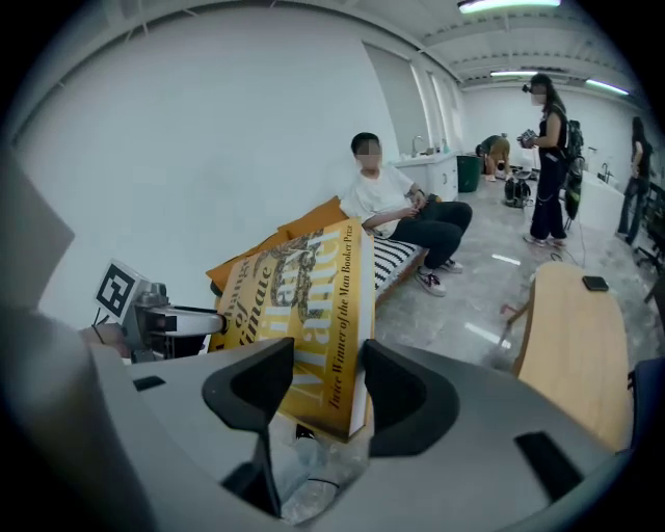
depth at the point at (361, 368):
0.067 m
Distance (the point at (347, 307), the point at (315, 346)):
0.027 m
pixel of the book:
(301, 312)
